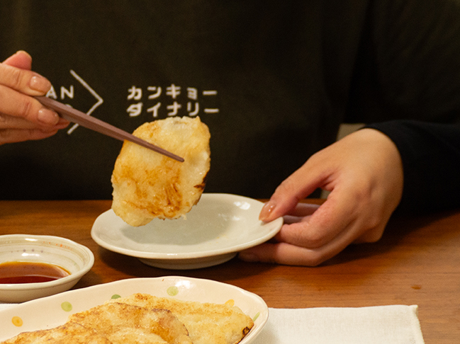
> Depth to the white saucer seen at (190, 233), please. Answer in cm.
68.2
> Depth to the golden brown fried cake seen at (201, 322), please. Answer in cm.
49.7
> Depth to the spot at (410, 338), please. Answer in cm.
50.5
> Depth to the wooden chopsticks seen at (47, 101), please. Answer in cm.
66.7
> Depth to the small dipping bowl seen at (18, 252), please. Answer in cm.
63.6
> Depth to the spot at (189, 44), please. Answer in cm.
87.9
